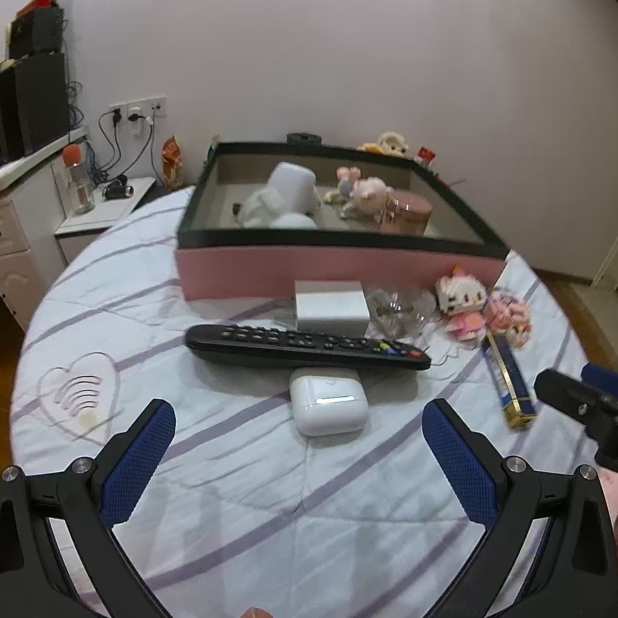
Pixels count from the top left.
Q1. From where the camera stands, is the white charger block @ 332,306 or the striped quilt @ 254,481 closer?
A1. The striped quilt is closest.

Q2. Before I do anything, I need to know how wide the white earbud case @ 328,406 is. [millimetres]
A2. About 42 mm, judging by the image.

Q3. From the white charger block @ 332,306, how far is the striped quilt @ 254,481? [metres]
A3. It's about 0.119 m.

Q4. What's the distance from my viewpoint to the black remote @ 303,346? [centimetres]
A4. The camera is 16.3 cm from the black remote @ 303,346.

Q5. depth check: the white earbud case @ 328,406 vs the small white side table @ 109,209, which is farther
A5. The small white side table.

